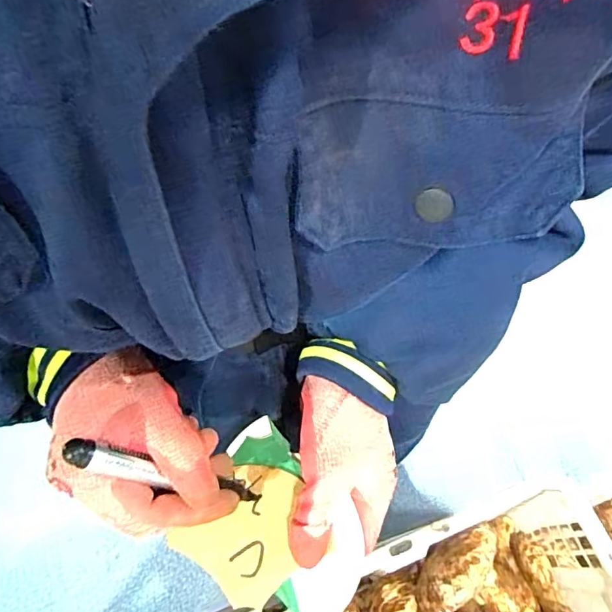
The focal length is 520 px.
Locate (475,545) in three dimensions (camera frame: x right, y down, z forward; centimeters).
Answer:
(14.0, 19.8, 41.5)

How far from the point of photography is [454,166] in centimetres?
18.0

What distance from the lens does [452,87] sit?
0.535 feet

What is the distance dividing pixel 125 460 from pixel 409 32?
23.1 cm

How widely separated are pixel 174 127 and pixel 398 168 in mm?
78

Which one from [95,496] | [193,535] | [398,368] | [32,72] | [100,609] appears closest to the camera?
[32,72]

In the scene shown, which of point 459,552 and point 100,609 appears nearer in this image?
point 459,552

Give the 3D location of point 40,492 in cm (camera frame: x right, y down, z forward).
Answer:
(-72.4, 51.3, 144.7)

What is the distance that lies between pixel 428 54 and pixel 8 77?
0.390ft

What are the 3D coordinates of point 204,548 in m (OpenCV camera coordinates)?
(-0.065, 0.155, 0.330)

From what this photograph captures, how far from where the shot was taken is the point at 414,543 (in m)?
0.401

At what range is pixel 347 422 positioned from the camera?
30.5 cm

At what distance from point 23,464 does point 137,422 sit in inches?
55.76

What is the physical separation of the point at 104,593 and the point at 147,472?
3.690 feet

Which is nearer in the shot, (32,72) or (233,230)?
(32,72)

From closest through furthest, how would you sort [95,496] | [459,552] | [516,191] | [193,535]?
[516,191]
[95,496]
[193,535]
[459,552]

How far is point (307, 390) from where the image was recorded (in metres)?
0.332

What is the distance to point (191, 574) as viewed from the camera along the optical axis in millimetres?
1202

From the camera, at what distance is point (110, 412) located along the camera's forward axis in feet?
0.920

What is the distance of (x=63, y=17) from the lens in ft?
0.438

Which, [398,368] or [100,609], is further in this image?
[100,609]

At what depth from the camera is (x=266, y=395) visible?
1.304 feet
